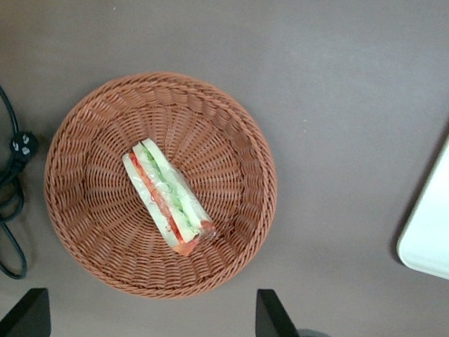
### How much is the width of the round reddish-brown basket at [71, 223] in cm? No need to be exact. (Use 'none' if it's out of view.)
29 centimetres

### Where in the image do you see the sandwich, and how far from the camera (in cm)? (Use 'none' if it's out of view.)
[165, 197], 40 centimetres

